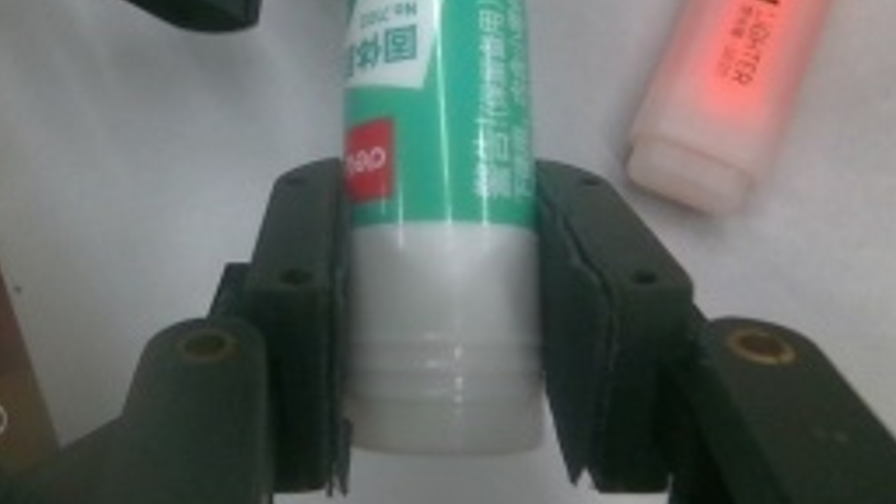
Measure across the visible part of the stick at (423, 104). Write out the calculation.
Actual span ≈ 2.0 cm
Edge pixels: (347, 106), (529, 103)
Span in the image = √((529 - 347)² + (106 - 103)²) = 182 px
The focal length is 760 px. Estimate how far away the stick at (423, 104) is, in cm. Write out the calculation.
Depth = focal length · actual span / span in the image = 760 · 2.0 / 182 = 8.4 cm
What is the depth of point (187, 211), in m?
0.16
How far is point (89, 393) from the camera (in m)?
0.16
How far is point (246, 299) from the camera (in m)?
0.07
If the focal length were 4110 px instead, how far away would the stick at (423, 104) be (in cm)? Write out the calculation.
Depth = focal length · actual span / span in the image = 4110 · 2.0 / 182 = 45.2 cm
